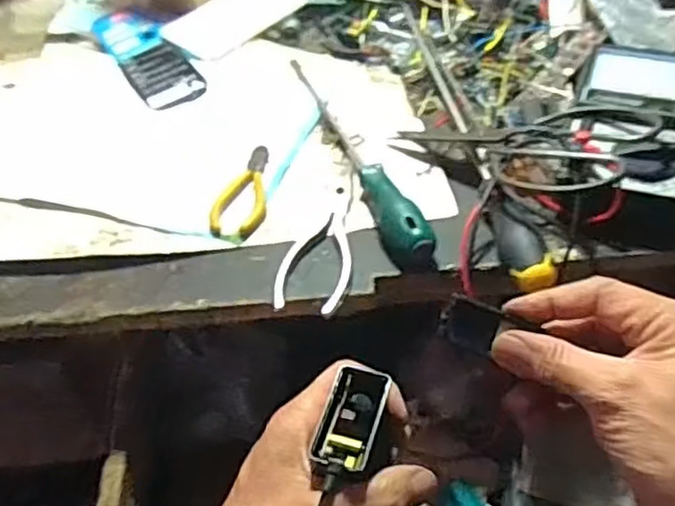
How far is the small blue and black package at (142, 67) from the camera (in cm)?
66.0
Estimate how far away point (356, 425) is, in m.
0.341
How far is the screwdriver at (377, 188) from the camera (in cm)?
54.0
